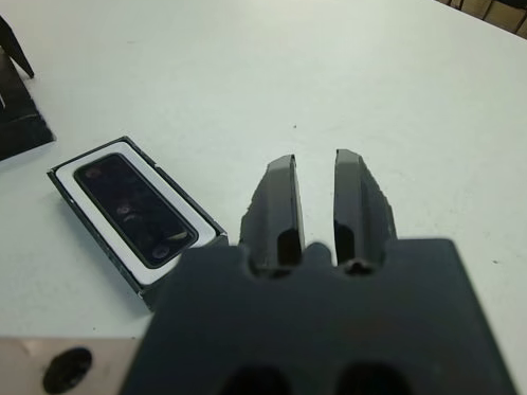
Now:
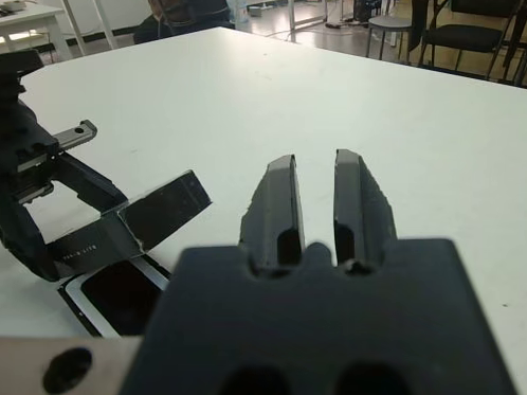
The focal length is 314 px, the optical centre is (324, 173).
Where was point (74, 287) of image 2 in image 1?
[66, 173]
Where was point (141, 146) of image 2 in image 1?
[140, 38]
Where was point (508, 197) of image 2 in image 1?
[518, 161]
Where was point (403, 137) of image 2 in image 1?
[424, 80]
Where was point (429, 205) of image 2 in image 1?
[438, 156]
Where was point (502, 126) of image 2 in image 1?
[526, 88]
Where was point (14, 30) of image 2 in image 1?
out of view
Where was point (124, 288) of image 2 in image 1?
[118, 183]
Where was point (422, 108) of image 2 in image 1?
[448, 53]
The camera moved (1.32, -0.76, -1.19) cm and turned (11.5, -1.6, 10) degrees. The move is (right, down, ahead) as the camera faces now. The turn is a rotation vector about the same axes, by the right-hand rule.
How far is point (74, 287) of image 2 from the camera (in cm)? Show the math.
Match in image 1: (66, 173)
Lens distortion: small
Without the rotation = (66, 173) rotated by (-11.5, 1.6, -10) degrees = (81, 281)
Shift in x = 81 - 74 = 7 px, too small to triangulate
Estimated depth ≈ 19.0 cm
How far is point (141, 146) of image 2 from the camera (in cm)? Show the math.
Match in image 1: (140, 38)
Lens distortion: small
Without the rotation = (140, 38) rotated by (-11.5, 1.6, -10) degrees = (147, 139)
Shift in y = 139 - 146 = -7 px, too small to triangulate
Estimated depth ≈ 36.5 cm
